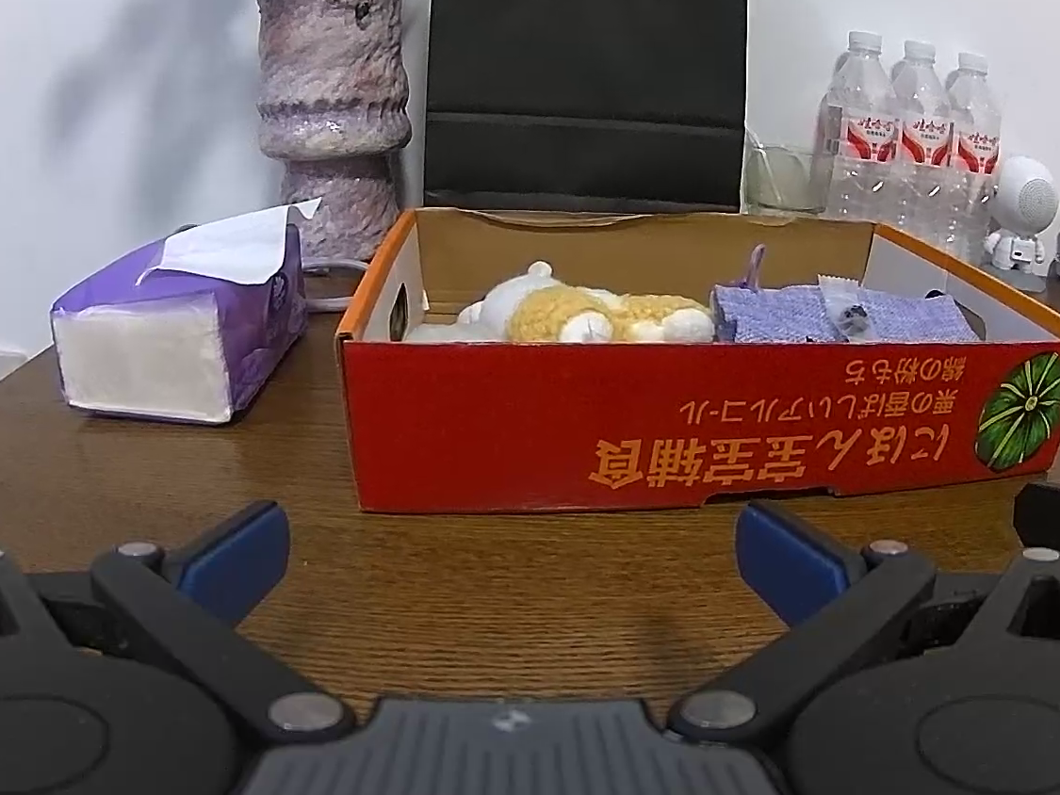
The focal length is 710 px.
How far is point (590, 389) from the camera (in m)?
0.236
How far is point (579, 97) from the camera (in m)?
0.535
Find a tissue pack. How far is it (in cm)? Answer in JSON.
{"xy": [149, 344], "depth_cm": 30.3}
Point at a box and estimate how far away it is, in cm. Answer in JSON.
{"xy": [452, 425], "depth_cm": 24.0}
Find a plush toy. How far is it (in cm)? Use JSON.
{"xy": [530, 306], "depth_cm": 31.9}
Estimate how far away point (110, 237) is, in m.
0.719
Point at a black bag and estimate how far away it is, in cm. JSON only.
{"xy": [589, 34], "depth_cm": 52.0}
